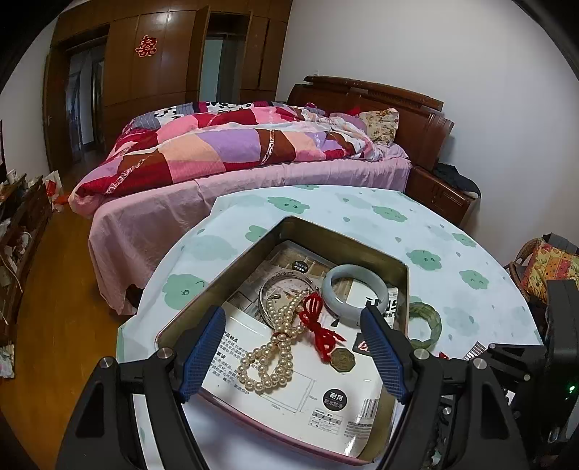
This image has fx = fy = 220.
I'd like the distance from the camera to the spot at (201, 230). (in inches) Answer in JSON. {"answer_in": 10.7}
How far are the spot at (333, 95) and the spot at (174, 113) from each other, in inches? Answer in JSON. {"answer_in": 62.8}
Please report the distance between the lens and the spot at (184, 387). (in inches) Answer in JSON. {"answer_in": 2.3}
Give the depth of the spot at (424, 215) relative to the camera. (in inches) Answer in JSON. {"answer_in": 15.7}
How big is the depth gap between the spot at (275, 68) and the spot at (333, 95), in inches? Answer in JSON. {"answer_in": 26.9}
